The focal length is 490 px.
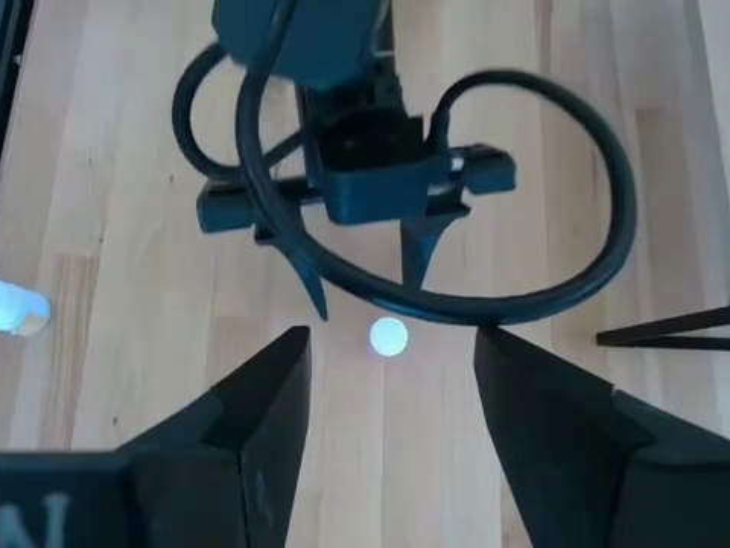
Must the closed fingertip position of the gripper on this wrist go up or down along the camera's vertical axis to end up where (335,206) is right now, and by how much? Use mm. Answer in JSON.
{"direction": "up", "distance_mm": 48}

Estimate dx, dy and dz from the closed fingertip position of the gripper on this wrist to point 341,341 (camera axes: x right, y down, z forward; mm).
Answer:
(-25, 37, 290)

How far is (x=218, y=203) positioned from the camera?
0.839 ft

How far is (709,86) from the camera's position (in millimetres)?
318

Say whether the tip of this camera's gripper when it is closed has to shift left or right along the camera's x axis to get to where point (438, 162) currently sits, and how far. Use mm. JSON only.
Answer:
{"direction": "right", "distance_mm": 27}

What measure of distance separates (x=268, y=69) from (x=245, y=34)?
1.5 centimetres

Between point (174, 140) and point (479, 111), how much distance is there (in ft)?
0.914

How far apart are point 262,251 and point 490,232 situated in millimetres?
198

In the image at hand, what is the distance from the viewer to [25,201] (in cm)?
39.5

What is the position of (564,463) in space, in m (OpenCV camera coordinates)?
(0.029, 0.028, 0.073)

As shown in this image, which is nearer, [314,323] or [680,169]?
[314,323]

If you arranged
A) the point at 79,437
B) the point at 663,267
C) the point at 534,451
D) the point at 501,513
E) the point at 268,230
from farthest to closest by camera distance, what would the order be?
the point at 663,267
the point at 501,513
the point at 79,437
the point at 268,230
the point at 534,451

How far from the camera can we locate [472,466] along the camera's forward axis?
0.392m

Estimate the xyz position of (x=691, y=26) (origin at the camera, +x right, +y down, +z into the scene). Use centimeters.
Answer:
(21.8, -16.5, 33.4)

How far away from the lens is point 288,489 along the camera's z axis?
0.091 m

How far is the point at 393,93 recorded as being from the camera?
24.5 centimetres

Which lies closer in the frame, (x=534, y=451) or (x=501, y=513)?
(x=534, y=451)

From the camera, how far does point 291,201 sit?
0.888 feet

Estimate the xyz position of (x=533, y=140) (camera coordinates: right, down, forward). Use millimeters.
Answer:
(155, -123, 459)

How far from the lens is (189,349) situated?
0.385 metres

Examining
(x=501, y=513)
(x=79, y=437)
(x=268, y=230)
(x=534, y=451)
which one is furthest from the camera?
(x=501, y=513)

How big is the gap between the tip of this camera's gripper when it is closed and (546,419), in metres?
0.040

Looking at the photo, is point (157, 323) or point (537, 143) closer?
point (157, 323)

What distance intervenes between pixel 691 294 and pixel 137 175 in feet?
1.623

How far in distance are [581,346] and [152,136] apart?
1.348 feet

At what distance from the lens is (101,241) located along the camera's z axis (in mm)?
395

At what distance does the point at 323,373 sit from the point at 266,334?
2.18 inches
